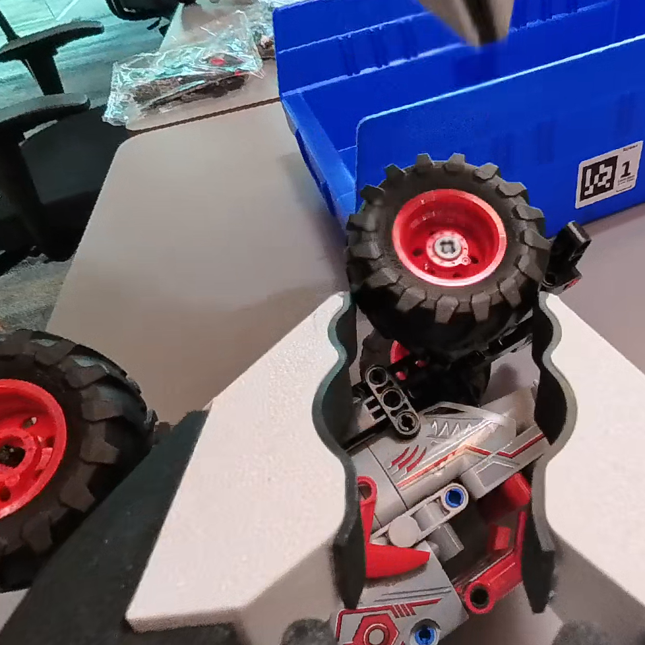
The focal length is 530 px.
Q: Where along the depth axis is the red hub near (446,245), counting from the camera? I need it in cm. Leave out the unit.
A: 14.6
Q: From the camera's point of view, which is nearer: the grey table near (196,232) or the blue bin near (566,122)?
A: blue bin
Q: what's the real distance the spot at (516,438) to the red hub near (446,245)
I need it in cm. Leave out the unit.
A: 5.8
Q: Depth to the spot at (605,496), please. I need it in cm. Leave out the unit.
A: 6.7
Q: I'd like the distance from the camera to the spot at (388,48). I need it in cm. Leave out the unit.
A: 40.4
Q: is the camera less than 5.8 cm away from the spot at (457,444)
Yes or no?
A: no
